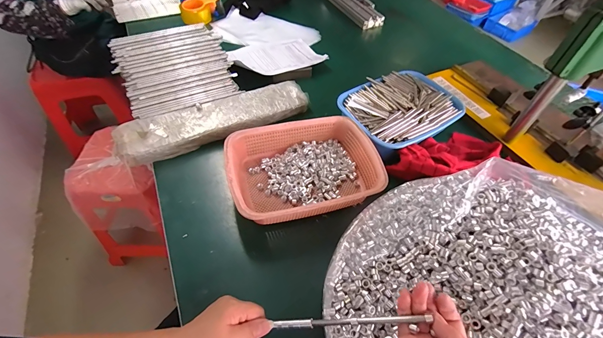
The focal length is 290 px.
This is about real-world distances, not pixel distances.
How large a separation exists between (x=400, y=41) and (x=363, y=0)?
0.221m

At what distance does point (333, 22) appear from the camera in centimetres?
135.7

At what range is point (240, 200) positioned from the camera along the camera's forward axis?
496mm

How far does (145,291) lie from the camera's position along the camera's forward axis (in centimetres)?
107.8

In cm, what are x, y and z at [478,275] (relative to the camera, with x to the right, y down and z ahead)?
(24.6, 14.8, 40.1)

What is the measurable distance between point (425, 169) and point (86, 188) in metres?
0.931

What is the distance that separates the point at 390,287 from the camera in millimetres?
430

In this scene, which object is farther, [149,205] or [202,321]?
[149,205]

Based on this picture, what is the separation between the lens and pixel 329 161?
2.072ft

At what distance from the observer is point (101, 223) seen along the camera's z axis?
973 mm

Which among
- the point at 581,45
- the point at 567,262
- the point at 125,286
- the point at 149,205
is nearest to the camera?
the point at 567,262

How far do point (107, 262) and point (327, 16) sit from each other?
1440 millimetres

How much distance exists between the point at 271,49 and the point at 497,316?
0.883 meters

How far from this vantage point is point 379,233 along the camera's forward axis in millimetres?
464

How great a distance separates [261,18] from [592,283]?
1.131 m

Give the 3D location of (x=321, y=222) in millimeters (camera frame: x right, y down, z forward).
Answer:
(40, 105, 562)

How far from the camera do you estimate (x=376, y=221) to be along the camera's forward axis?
0.483m

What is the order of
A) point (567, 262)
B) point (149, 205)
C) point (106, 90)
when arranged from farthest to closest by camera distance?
point (106, 90) → point (149, 205) → point (567, 262)

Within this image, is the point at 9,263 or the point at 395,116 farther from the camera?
the point at 9,263

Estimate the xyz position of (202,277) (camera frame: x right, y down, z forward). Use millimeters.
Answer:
(-165, 181, 482)

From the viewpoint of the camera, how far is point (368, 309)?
417 millimetres

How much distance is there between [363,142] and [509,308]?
368mm

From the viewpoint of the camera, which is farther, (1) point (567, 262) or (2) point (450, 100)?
(2) point (450, 100)
